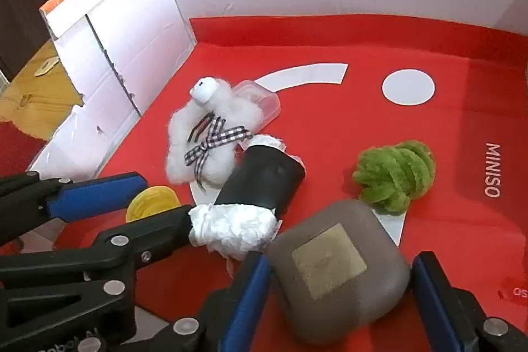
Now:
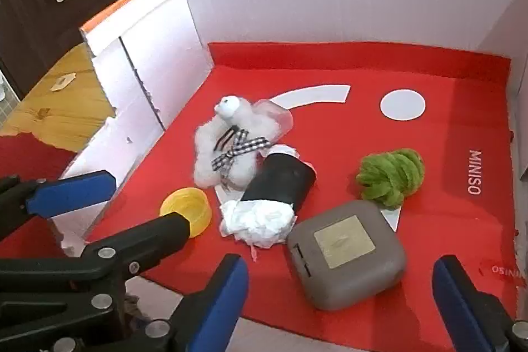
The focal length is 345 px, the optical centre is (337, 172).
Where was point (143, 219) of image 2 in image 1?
[112, 221]
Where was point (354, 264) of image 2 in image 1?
[343, 288]
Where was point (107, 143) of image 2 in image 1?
[74, 134]
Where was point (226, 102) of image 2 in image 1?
[201, 84]
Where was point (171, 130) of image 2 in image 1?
[146, 117]
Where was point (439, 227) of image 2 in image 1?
[451, 238]
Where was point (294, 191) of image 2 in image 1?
[278, 193]
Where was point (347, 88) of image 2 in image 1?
[344, 67]
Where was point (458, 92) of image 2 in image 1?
[473, 74]
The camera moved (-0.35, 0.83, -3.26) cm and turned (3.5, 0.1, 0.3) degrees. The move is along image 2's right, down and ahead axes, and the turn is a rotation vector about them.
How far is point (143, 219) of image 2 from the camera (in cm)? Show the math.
In image 1: (112, 221)
Lens distortion: too large to triangulate
Depth by eye ≈ 19.4 cm
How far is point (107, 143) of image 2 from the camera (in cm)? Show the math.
In image 1: (74, 134)
Lens distortion: too large to triangulate
Depth by eye ≈ 20.0 cm
